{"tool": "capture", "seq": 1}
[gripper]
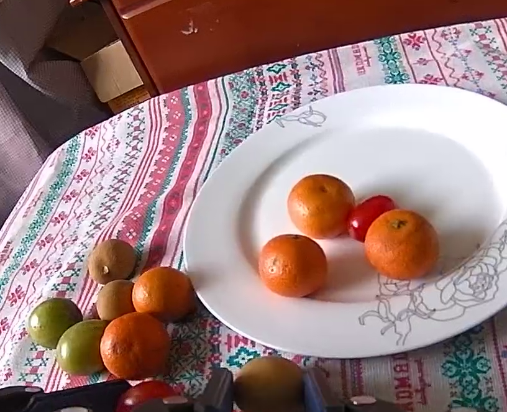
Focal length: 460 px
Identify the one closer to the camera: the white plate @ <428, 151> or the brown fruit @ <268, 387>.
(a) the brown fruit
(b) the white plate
a
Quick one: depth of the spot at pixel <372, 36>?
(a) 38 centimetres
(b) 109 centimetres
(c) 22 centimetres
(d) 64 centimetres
a
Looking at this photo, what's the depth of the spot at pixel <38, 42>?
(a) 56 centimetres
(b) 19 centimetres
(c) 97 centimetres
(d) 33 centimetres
a
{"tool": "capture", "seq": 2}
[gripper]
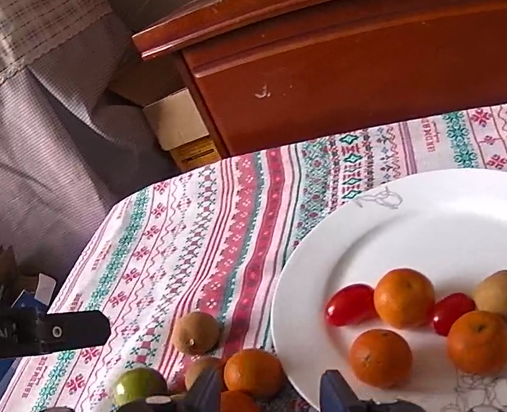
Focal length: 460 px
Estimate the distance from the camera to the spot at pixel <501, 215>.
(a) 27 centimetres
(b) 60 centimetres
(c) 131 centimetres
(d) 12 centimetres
a
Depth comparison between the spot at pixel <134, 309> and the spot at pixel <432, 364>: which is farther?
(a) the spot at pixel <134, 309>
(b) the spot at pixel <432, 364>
a
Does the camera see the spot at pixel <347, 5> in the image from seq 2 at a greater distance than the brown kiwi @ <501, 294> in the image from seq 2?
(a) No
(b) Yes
b
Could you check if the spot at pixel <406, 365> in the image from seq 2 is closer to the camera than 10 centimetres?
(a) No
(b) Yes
a
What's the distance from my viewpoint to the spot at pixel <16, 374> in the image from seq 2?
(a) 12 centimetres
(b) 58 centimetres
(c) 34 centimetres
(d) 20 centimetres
c
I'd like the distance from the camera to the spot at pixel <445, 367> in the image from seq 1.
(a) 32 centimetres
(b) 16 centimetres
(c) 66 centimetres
b
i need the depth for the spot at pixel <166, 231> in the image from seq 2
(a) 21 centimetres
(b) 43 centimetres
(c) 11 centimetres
b
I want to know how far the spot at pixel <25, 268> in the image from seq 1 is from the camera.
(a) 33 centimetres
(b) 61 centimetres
a
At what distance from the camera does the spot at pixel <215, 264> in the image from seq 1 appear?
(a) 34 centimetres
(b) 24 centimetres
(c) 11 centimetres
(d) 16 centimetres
b
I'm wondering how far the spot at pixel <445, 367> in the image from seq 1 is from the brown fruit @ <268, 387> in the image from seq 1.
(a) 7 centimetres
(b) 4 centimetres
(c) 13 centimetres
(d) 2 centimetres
a
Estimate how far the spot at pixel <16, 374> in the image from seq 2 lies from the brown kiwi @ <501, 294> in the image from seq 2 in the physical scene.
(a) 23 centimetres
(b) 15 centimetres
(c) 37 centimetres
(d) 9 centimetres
c
